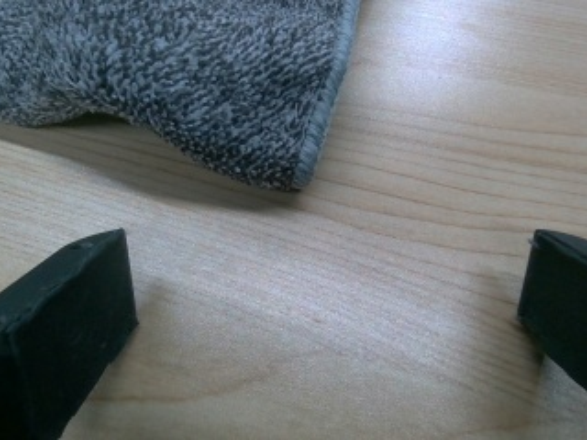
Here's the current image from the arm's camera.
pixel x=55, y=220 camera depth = 0.109 m
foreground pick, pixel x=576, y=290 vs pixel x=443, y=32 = pixel x=576, y=290
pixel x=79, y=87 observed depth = 0.092 m
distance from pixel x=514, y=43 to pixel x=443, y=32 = 0.025 m
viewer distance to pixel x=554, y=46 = 0.138 m
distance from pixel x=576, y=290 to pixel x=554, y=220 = 0.046 m
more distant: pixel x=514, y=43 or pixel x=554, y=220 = pixel x=514, y=43
